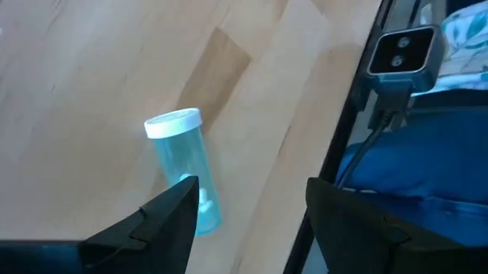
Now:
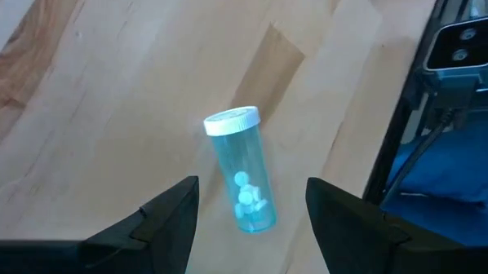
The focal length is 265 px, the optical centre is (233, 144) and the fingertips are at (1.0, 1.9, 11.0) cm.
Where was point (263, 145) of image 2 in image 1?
[207, 147]
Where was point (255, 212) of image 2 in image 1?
[201, 214]
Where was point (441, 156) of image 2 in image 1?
[384, 154]
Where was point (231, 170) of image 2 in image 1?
[175, 173]
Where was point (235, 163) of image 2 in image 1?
[179, 165]
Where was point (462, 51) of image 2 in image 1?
[398, 58]
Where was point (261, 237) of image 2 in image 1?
[207, 239]
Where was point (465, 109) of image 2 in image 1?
[401, 111]
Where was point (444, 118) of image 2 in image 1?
[384, 119]
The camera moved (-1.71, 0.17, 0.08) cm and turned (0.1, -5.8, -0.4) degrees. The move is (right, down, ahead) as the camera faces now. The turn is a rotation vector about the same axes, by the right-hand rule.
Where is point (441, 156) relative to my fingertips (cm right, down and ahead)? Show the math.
Same point in image 1: (384, 154)
Lens distortion: small, but the parallax is too slight for a reliable depth
Depth: about 22.1 cm
Right of the camera: about 17.6 cm
Down from the camera: about 1.0 cm
From the fingertips = (right, down, depth) - fingertips = (17.6, 1.0, 22.1) - (1.0, 1.9, 11.0) = (16.6, -0.9, 11.1) cm
Would the fingertips close on that exact spot? no
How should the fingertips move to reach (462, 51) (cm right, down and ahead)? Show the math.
Same point in image 1: (398, 58)
Lens distortion: small
Without the rotation = (398, 58) rotated by (-0.1, 5.8, 0.4) degrees = (438, 54)
Disparity in x = 438 - 462 = -24 px
Pixels from centre = 438 - 233 = 205 px
Depth = (focal length * move right - pixels from centre * move ahead) / disparity = (265 * (-1.71) - 205 * 0.08) / (-24) = (-453.15 - 16.4) / (-24) = -469.55 / (-24) = 19.6 cm
Right of the camera: about 17.2 cm
Down from the camera: about -6.9 cm
From the fingertips = (right, down, depth) - fingertips = (17.2, -6.9, 19.6) - (1.0, 1.9, 11.0) = (16.2, -8.8, 8.6) cm
Would the fingertips close on that exact spot? no
